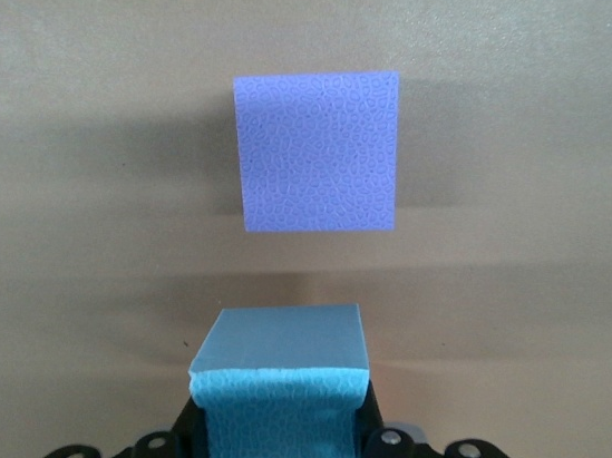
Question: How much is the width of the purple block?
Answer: approximately 60 millimeters

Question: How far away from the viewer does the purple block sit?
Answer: approximately 163 millimeters

